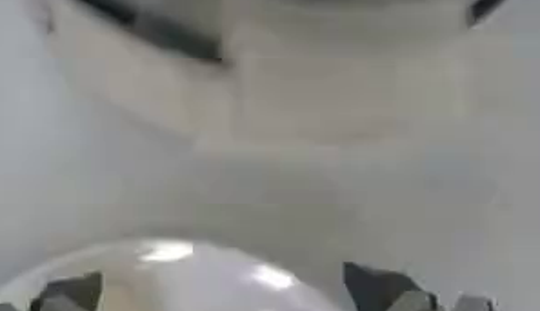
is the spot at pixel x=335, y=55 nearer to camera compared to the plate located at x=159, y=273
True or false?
true
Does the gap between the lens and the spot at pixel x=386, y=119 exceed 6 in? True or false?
true
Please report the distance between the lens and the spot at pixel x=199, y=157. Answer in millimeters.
378 mm
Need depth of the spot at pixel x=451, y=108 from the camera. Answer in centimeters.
21.1 cm
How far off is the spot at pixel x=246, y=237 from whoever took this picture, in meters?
0.373 m
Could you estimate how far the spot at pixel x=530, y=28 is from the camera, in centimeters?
45.7 cm
